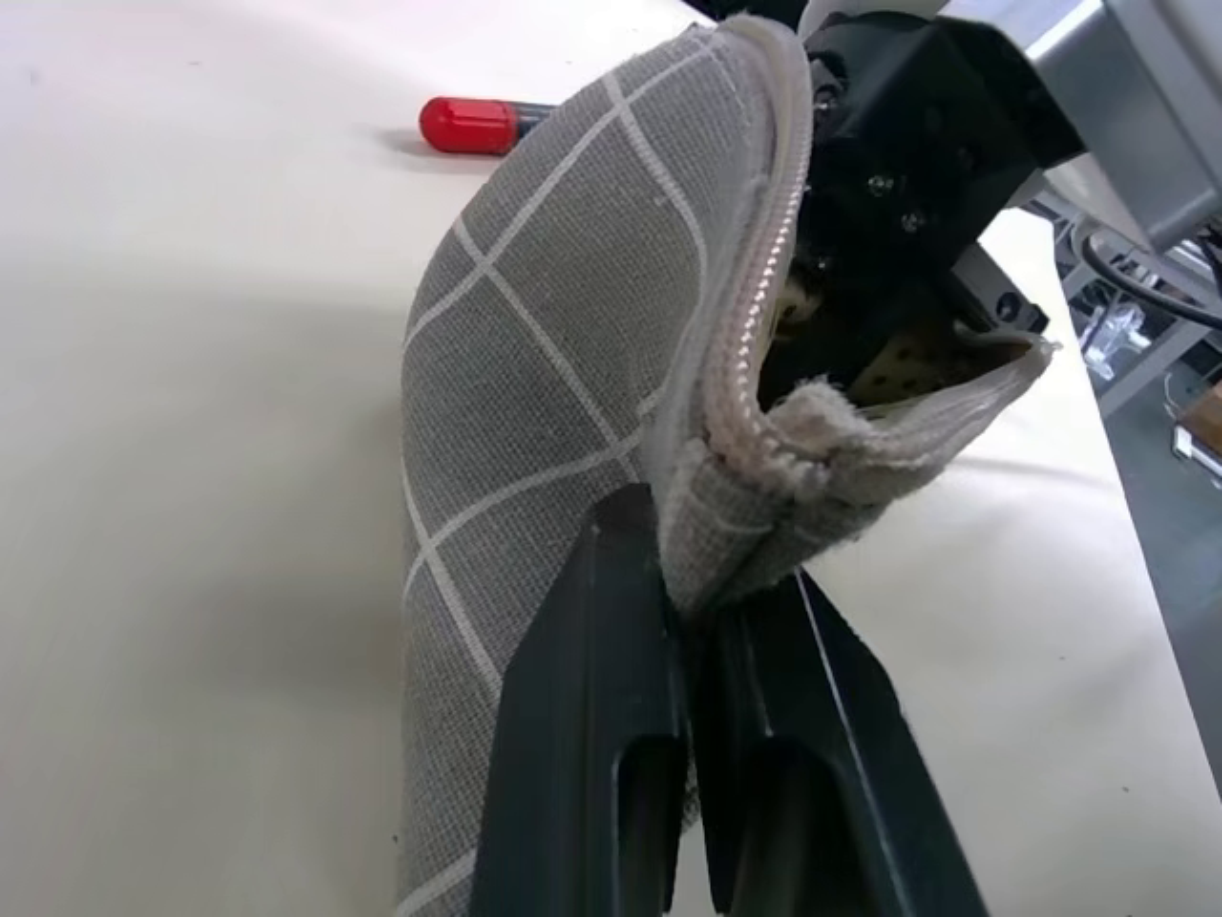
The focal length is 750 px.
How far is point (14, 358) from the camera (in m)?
0.148
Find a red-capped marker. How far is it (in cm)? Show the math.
Position in the image: (455, 125)
Opposite edges: (483, 154), (486, 101)
Span in pixels = √((486 - 483)² + (154 - 101)²) = 53 px
Physical span ≈ 1.8 cm
Distance = focal length · physical span / span in pixels = 750 · 1.8 / 53 = 25.5 cm
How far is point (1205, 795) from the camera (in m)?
0.205
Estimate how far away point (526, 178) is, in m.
0.126
